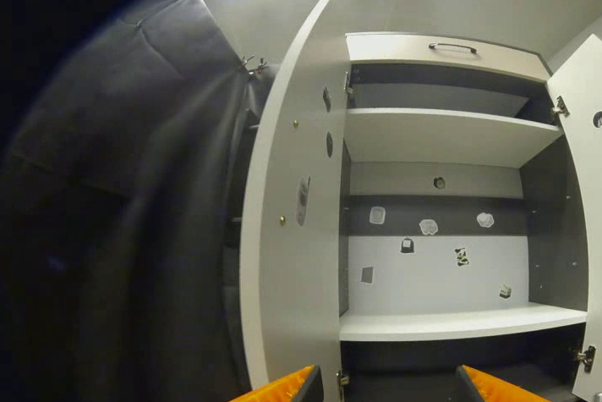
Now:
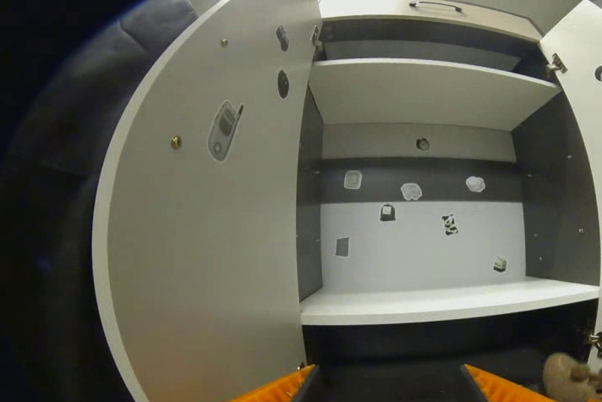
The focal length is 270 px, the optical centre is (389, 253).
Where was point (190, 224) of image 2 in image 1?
[287, 273]
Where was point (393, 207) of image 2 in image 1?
[412, 241]
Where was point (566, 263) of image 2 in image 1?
[562, 291]
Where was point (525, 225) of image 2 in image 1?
[529, 257]
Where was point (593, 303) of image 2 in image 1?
[582, 326]
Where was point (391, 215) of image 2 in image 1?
[410, 247]
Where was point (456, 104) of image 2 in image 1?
[470, 148]
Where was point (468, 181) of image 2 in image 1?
[479, 217]
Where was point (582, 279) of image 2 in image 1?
[574, 306]
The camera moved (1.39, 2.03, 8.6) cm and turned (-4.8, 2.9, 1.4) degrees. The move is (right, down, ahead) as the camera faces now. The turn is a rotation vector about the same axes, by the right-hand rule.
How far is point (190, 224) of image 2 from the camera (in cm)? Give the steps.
Match in image 1: (287, 273)
Lens distortion: too large to triangulate
Estimated depth ≈ 11.4 cm
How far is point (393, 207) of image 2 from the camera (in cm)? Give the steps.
Match in image 1: (412, 241)
Lens distortion: too large to triangulate
Estimated depth ≈ 59.3 cm
